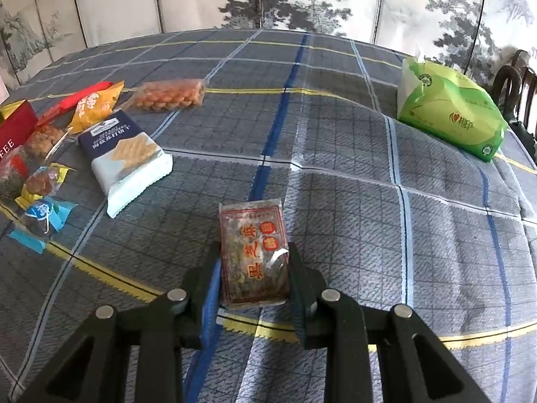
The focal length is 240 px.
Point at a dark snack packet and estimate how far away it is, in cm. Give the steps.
Location: (253, 252)
Edges: (221, 254), (287, 252)
Span in pixels = √((287 − 221)² + (254 − 252)²) = 66 px
Actual span ≈ 3.0 cm
Depth = focal length × actual span ÷ span in pixels = 240 × 3.0 ÷ 66 = 10.9 cm
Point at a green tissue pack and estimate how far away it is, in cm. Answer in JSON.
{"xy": [438, 101], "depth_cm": 17.8}
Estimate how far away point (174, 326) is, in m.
0.063
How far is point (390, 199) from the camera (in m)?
0.148
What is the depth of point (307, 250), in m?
0.128
